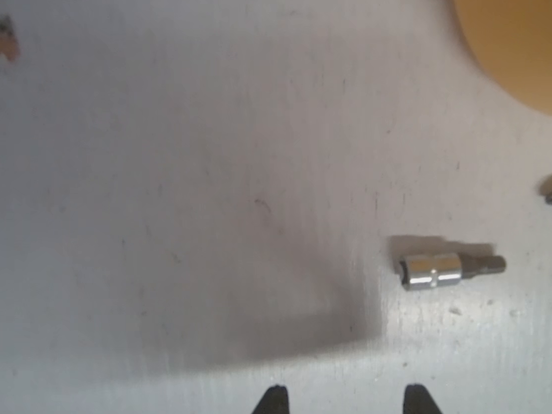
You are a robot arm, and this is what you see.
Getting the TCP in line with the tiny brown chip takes 8cm to the left and 8cm up.
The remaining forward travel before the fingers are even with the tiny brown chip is 3cm.
